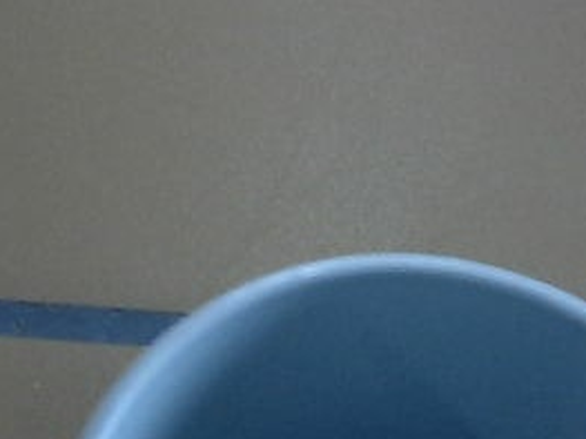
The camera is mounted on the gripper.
[INFO] sensor-to-pixel (139, 330) distance (millimeters): 250
[INFO] viewer distance to pixel (584, 67) (millimeters): 320
[INFO] viewer distance to pixel (128, 123) (millimeters): 295
[INFO] far object pixel (297, 212) vs pixel (406, 7): pixel (406, 7)
[INFO] depth to pixel (281, 186) (millimeters): 282
[INFO] distance from camera to pixel (393, 201) (millimeters): 280
